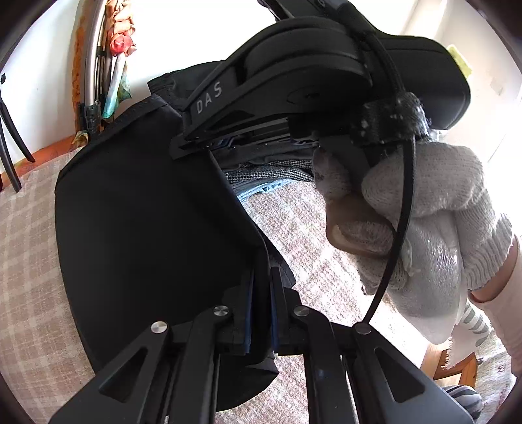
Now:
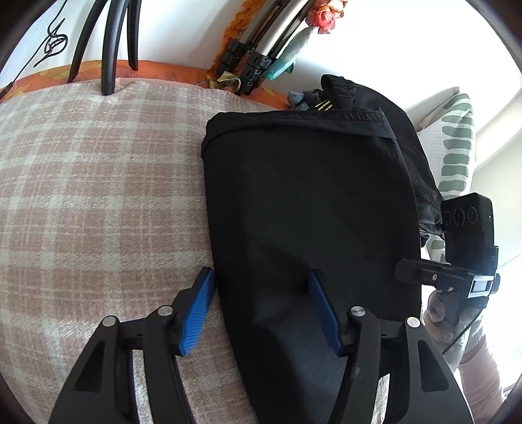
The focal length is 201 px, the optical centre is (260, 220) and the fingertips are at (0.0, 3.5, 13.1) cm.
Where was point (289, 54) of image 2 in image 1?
[111, 90]
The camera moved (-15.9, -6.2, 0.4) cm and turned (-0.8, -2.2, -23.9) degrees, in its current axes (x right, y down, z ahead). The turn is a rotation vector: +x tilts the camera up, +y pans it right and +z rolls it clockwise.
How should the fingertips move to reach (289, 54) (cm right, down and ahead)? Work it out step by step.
Same point in image 1: (111, 90)
Lens distortion: too large to triangulate
Depth ≈ 19.3 cm
Right of the camera ≈ 3.8 cm
Down from the camera ≈ -21.5 cm
From the fingertips = (right, down, depth) − fingertips = (3.8, -21.5, 19.3) − (0.0, 3.5, 13.1) = (3.8, -25.0, 6.2) cm
Would closing now pinch that exact spot? no
